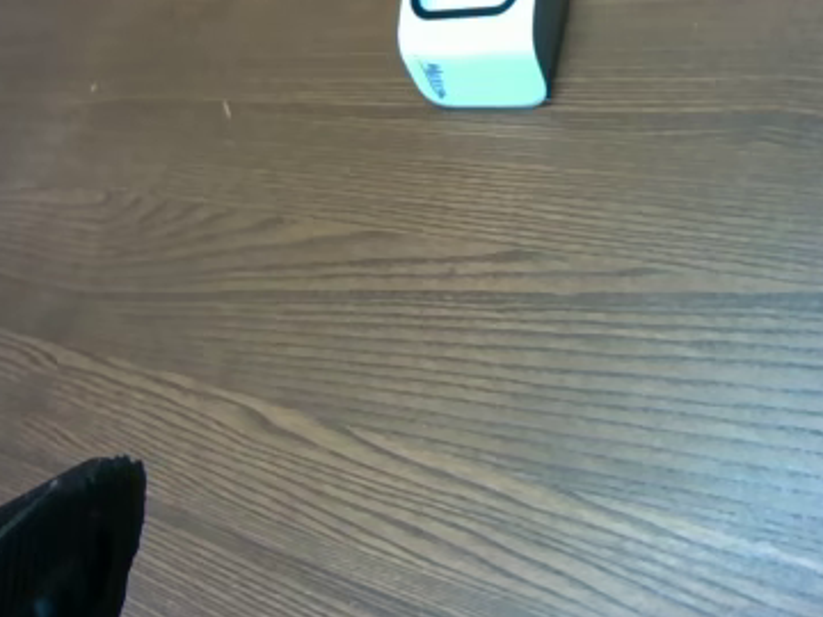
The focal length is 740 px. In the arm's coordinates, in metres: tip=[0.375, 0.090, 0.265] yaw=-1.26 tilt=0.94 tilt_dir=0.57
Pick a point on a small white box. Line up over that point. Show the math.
Small white box: pixel (483, 3)
Going straight down, the gripper lands at: (702, 574)
Gap right in the picture ≈ -0.082 m
Gap up in the picture ≈ 0.303 m
Picture right, in the arm's axes = (cos(yaw), sin(yaw)) = (cos(-1.26), sin(-1.26)) = (0.306, -0.952)
Picture up, in the arm's axes = (-sin(yaw), cos(yaw)) = (0.952, 0.306)
Move = gap right × picture right + gap up × picture up = -0.082 × (0.306, -0.952) + 0.303 × (0.952, 0.306) = (0.263, 0.171) m
Target = tip + move = (0.375, 0.090) + (0.263, 0.171) = (0.638, 0.261) m
Length of the move = √(0.263² + 0.171²) = 0.314 m
Lined up before the move (within 0.02 m)? 0.314 ≥ 0.02, so no
